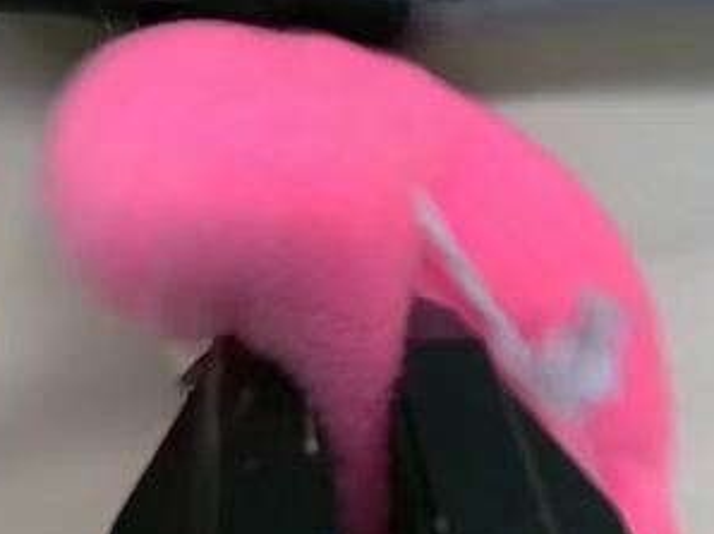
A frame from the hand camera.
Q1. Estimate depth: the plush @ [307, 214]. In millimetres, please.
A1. approximately 72 millimeters

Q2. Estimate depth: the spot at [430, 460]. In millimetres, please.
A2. approximately 64 millimeters

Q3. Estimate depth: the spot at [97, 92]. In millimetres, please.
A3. approximately 80 millimeters

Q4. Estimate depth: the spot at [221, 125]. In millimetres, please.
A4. approximately 75 millimeters

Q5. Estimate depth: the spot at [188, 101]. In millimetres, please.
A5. approximately 78 millimeters

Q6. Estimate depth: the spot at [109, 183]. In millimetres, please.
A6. approximately 73 millimeters

